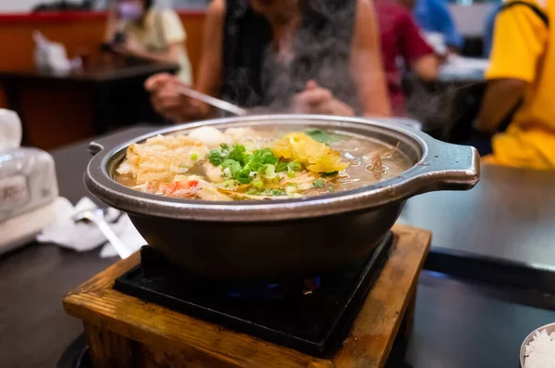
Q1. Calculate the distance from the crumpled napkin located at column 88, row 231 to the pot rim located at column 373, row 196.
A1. 0.346 meters.

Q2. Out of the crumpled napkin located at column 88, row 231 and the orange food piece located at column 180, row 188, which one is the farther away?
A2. The crumpled napkin.

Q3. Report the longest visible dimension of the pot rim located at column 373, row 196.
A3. 0.240 meters.

